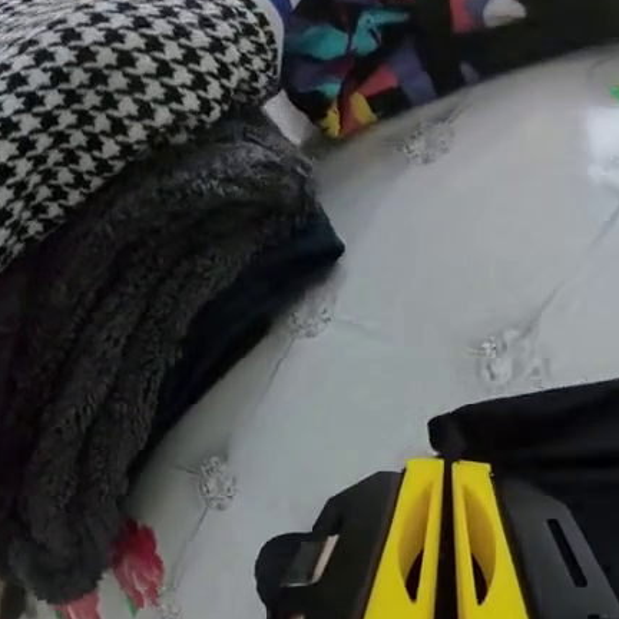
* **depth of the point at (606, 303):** 16.2 cm.
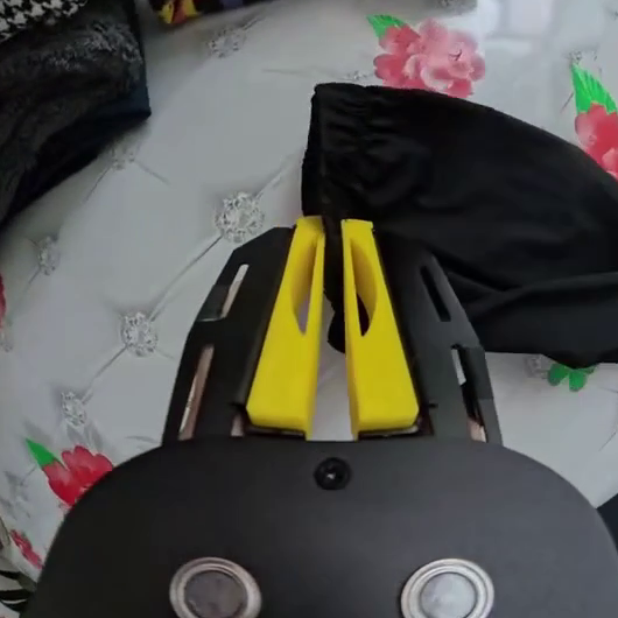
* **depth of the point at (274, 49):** 20.1 cm.
